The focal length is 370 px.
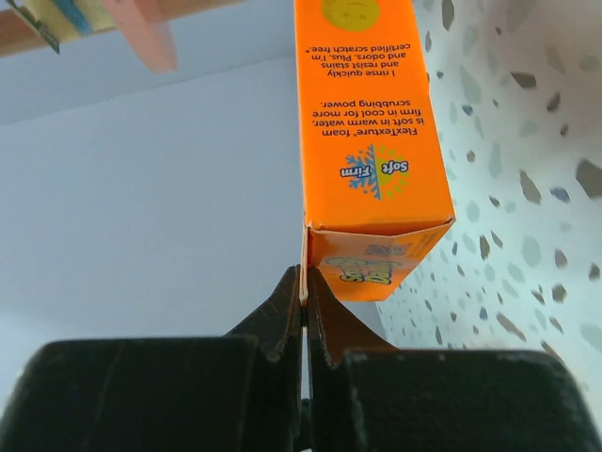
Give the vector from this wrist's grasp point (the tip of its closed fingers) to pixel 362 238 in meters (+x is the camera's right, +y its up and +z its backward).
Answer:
(0.017, 0.016, 0.039)

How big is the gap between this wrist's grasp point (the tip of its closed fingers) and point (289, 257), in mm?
587

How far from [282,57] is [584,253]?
693 mm

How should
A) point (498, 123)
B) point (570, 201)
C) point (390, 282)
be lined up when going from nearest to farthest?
point (390, 282)
point (570, 201)
point (498, 123)

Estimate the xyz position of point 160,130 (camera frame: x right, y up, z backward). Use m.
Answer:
(-0.295, 0.201, -0.733)

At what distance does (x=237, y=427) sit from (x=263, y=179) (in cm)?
72.5

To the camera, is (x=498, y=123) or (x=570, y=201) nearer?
(x=570, y=201)

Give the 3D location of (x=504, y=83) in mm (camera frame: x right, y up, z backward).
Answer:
(108, 82, -202)

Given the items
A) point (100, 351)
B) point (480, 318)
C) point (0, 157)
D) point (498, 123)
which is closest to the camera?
point (100, 351)

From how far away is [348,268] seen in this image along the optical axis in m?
0.138

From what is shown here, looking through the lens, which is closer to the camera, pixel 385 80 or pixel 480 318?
pixel 385 80

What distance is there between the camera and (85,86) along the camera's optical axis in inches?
24.88

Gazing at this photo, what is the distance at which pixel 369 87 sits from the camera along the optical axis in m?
0.116

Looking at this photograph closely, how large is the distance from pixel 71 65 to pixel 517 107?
640mm

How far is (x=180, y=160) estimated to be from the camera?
0.732m

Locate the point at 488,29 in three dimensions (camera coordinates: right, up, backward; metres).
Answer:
(0.099, 0.111, -0.201)

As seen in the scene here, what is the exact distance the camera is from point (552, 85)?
0.565 ft

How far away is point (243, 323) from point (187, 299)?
0.673 metres

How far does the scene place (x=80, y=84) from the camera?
624 mm

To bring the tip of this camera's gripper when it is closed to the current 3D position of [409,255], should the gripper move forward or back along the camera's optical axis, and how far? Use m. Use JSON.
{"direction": "back", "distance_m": 0.026}

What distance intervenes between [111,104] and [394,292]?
647mm

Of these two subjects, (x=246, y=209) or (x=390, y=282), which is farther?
(x=246, y=209)

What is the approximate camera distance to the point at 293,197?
2.434 feet

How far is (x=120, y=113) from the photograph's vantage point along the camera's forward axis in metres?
0.729

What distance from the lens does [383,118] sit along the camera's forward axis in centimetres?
11.2

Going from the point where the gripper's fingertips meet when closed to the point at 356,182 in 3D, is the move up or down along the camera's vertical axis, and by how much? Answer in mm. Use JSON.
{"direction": "up", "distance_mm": 32}

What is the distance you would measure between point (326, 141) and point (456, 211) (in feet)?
0.711
